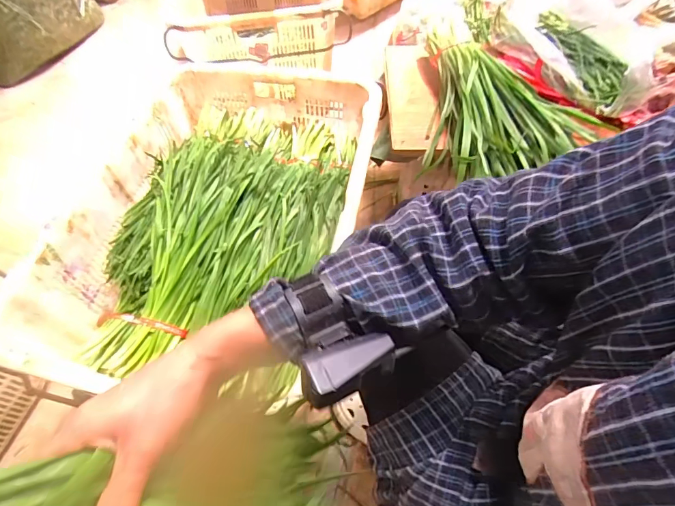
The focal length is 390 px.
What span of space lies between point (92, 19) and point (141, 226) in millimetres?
1564

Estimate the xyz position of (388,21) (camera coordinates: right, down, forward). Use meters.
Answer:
(0.195, -0.912, 1.545)

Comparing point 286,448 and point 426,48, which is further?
point 426,48

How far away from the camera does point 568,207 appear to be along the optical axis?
0.250 m

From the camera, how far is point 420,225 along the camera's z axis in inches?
11.91

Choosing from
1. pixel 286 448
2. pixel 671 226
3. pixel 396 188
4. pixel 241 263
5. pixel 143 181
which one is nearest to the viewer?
pixel 671 226

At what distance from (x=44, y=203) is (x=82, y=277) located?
1.582ft

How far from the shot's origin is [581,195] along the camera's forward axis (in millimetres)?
245

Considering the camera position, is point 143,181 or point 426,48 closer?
point 143,181

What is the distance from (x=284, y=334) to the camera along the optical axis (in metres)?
0.275

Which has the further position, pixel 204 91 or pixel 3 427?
pixel 204 91

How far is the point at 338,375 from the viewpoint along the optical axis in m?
0.263

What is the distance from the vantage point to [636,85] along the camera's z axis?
680 mm

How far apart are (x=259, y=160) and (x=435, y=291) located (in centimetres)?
54.4

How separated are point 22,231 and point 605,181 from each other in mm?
1242

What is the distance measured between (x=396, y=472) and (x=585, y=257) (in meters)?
0.274

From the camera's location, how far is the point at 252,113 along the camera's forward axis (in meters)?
0.873

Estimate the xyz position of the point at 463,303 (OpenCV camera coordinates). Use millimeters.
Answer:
(93, 37, 298)

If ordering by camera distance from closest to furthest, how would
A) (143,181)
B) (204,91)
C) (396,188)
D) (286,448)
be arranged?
1. (286,448)
2. (143,181)
3. (204,91)
4. (396,188)

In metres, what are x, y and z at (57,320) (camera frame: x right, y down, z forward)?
(-0.451, 0.108, 0.612)

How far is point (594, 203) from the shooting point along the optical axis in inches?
9.31

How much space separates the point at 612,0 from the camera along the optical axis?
102.1cm

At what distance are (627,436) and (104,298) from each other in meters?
0.785
